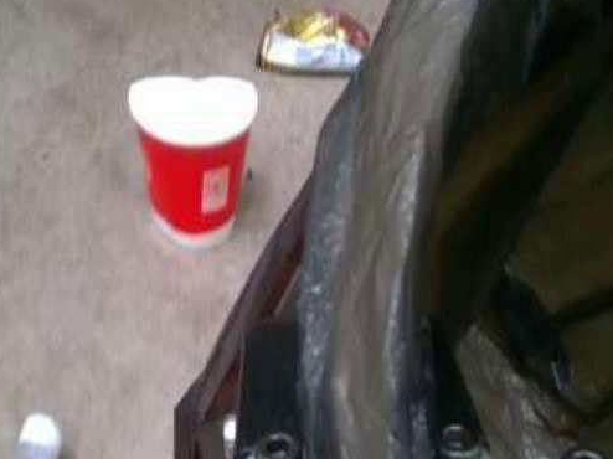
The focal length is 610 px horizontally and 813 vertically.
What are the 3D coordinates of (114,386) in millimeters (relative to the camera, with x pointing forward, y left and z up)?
(531, 170, -105)

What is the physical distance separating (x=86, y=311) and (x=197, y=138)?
0.536ft

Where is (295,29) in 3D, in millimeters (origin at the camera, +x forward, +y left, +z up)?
(874, 15, 208)

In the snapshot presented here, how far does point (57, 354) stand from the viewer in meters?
0.542

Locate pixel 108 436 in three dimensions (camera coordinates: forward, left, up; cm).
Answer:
(50.2, 16.6, -13.1)

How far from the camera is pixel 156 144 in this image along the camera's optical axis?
584 millimetres

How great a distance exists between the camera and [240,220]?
2.232 feet

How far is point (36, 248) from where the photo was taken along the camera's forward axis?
0.607 metres

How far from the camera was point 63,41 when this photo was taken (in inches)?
32.24

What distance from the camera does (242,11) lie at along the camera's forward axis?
94.2cm

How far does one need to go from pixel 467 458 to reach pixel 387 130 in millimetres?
46

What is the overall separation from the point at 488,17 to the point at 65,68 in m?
0.758

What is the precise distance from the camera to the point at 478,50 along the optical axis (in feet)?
0.396

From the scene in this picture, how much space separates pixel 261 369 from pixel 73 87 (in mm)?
720

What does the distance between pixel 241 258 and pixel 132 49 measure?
1.083 feet

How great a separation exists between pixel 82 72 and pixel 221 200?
287 millimetres

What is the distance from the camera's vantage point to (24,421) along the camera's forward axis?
498 mm

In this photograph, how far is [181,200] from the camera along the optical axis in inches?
24.21
